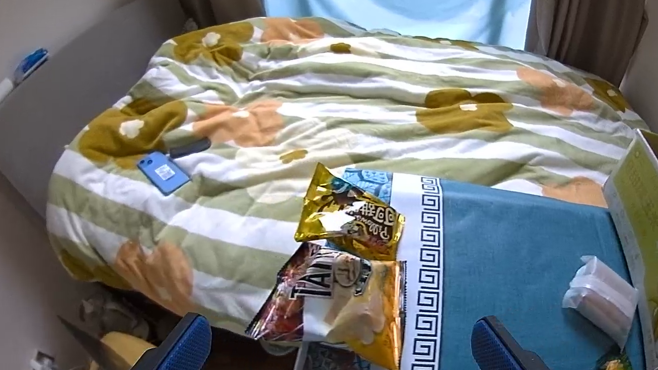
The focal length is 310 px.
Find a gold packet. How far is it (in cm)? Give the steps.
Location: (338, 212)
Edge pixels: (304, 201), (403, 226)
Size in pixels = √((403 - 304)² + (226 - 201)²) = 102 px
Physical size ≈ 10.2 cm
Depth = focal length · physical size / size in pixels = 310 · 10.2 / 102 = 31.0 cm
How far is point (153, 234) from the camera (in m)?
0.604
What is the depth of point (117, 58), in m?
0.759
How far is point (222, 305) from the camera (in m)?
0.563
